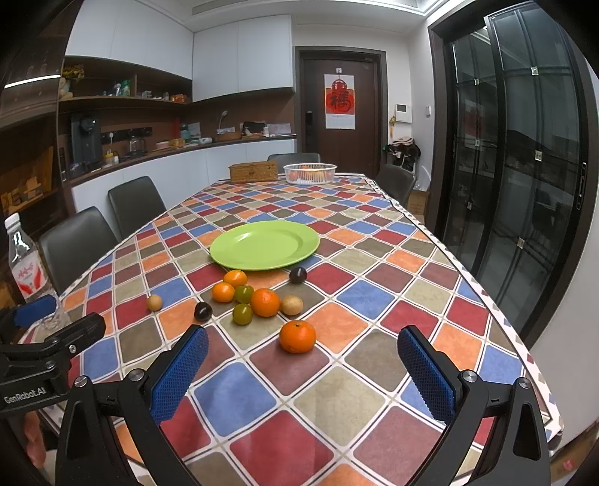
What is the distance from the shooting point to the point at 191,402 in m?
0.18

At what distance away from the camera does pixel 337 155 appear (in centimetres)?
242.6

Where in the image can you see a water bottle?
[26,268]

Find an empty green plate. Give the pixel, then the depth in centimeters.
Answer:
[264,244], 47.7 centimeters

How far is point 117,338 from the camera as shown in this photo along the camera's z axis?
0.24 m

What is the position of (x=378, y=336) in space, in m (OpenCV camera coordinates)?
(0.092, 0.097, 0.261)

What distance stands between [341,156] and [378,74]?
111.8cm

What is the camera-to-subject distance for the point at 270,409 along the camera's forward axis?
7.17 inches

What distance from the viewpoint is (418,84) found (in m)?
1.61

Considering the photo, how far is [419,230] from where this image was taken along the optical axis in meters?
0.54

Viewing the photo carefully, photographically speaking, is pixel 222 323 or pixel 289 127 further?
pixel 289 127

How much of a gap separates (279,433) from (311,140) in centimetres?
264.1

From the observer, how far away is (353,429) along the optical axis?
16.1 cm

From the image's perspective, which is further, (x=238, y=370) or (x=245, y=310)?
(x=245, y=310)

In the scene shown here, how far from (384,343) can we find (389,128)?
2487 millimetres

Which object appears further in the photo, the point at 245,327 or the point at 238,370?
the point at 245,327

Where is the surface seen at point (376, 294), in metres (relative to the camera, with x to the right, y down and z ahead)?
(0.111, 0.055, 0.335)

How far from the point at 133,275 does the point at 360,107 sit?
2639 millimetres

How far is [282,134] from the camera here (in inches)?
83.24
